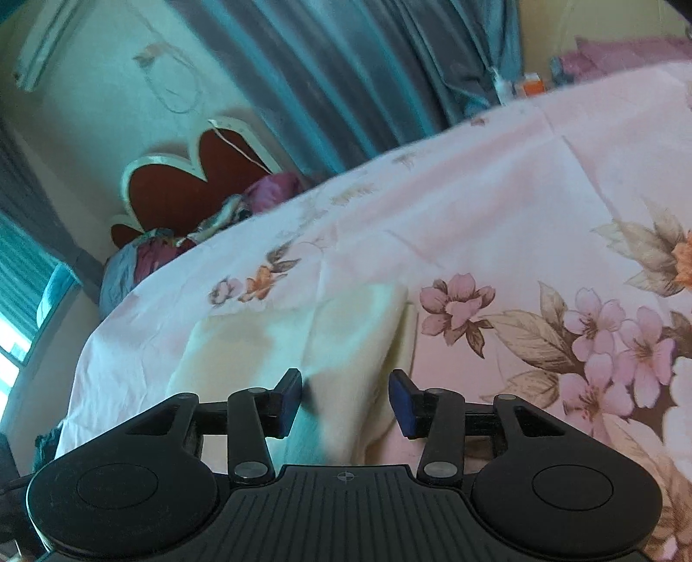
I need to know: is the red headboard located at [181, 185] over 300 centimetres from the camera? no
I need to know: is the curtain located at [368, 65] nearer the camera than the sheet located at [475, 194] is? no
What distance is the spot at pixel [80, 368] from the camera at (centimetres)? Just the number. 46.3
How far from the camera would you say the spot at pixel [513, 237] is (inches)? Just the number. 7.5
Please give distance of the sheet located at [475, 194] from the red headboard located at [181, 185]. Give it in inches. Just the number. 67.1
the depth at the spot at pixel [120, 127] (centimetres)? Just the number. 131.2
